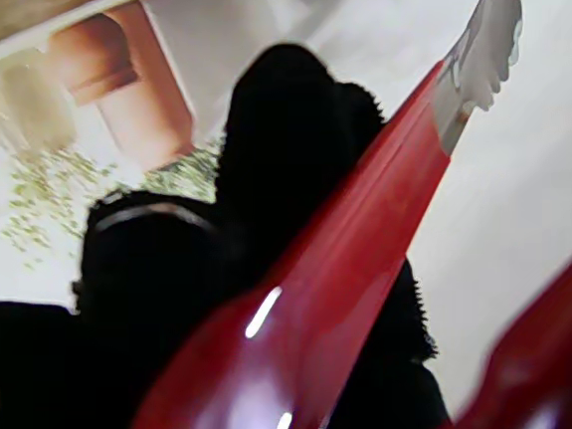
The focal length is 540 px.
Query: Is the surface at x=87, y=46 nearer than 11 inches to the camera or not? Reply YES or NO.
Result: NO
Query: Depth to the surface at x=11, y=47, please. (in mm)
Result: 502 millimetres
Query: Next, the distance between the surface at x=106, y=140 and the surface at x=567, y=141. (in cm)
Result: 50.9 centimetres
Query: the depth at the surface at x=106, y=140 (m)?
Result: 0.572 metres
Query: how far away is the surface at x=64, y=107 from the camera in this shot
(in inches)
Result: 22.0 inches
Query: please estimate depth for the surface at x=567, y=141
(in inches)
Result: 24.6 inches
